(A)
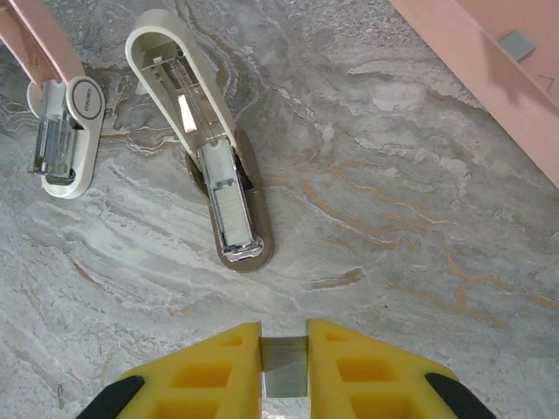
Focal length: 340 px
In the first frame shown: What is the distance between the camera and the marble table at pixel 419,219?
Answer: 15.4 centimeters
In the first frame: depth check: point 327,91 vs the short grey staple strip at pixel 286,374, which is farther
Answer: point 327,91
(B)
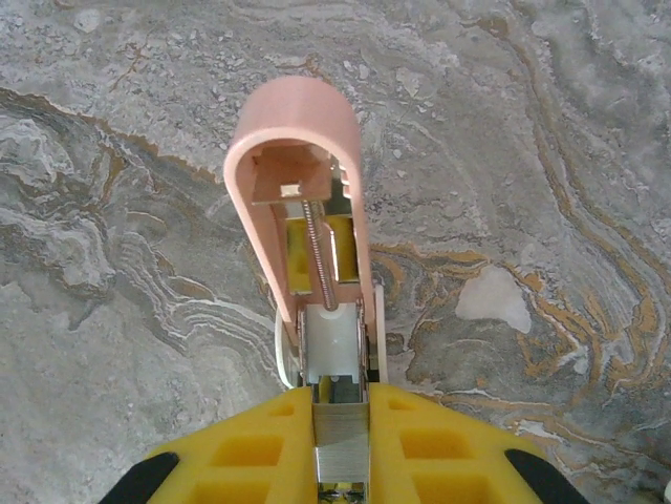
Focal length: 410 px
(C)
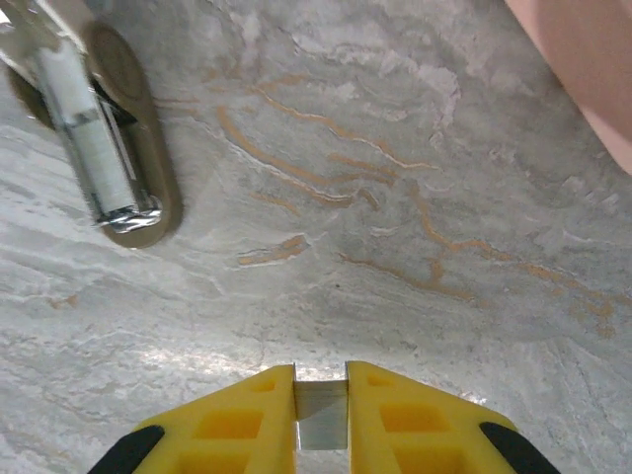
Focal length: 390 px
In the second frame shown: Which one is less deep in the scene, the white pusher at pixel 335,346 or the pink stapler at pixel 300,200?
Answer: the pink stapler
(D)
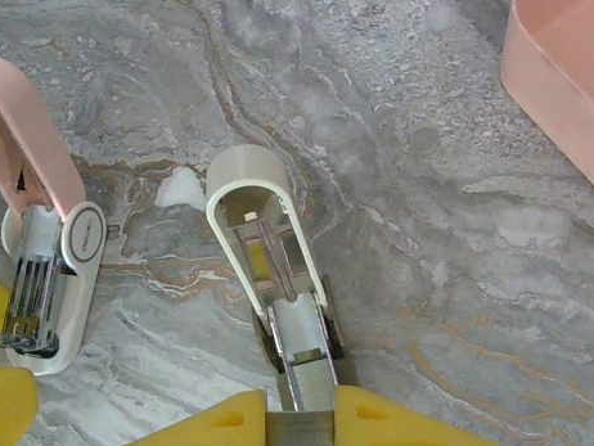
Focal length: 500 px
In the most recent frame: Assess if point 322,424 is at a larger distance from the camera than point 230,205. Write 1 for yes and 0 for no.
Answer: 0
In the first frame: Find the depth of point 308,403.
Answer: 15.2 centimeters
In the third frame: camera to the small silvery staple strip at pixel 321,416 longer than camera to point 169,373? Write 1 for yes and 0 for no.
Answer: 0
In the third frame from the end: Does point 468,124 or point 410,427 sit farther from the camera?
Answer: point 468,124
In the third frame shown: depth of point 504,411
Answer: 12.4 centimeters
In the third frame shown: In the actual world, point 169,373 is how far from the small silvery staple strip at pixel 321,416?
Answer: 6.9 centimeters
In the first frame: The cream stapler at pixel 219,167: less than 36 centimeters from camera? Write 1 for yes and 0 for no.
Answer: 1
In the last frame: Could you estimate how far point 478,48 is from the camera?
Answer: 19.9 centimeters
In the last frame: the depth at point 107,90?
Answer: 21.8 centimeters
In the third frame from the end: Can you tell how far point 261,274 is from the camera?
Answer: 13.0 centimeters
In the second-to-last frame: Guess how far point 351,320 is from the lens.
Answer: 12.7 centimeters
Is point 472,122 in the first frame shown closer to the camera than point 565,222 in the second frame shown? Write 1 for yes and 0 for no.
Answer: 0
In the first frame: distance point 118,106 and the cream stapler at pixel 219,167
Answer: 8.7 centimeters
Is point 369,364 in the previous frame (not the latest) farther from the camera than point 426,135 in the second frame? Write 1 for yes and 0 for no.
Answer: 0
